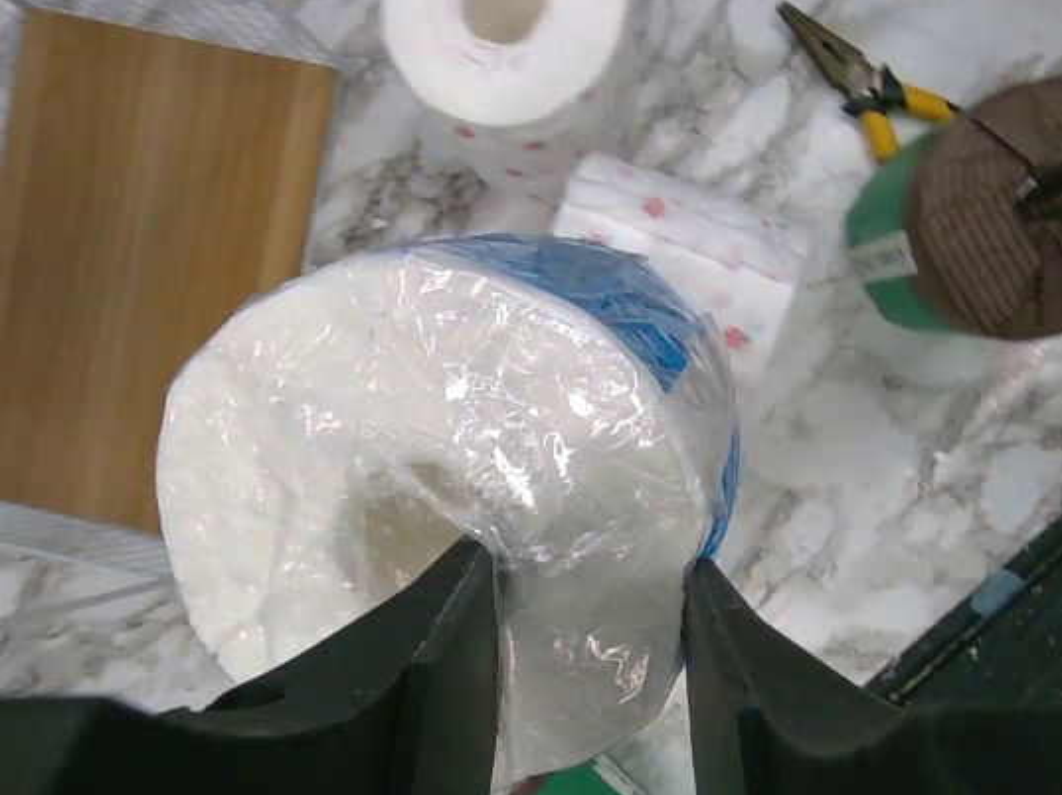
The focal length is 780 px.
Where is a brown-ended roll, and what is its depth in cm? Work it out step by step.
Location: (1039, 198)
Edge pixels: (1028, 84), (1053, 332)
Span in the image = sqrt((1053 - 1028)^2 + (332 - 84)^2) = 249 px
Physical span: about 10.4 cm
Distance = focal length * physical span / span in the image = 780 * 10.4 / 249 = 32.6 cm
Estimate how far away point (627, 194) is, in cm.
35.1
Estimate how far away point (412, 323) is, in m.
0.125
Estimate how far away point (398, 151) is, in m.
0.458
